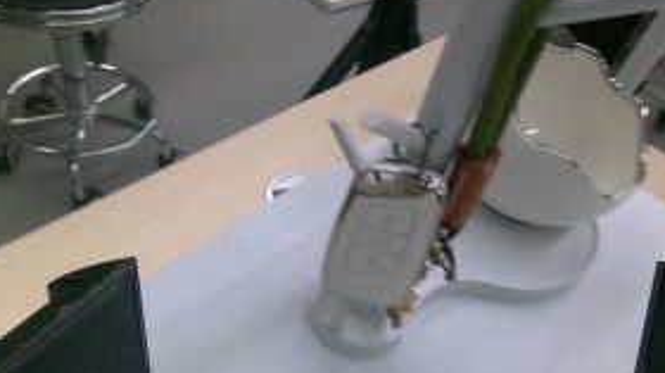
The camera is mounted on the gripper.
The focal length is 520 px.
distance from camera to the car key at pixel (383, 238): 0.21 m
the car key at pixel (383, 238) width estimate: 0.04 m
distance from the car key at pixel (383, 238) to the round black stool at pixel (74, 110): 1.07 m
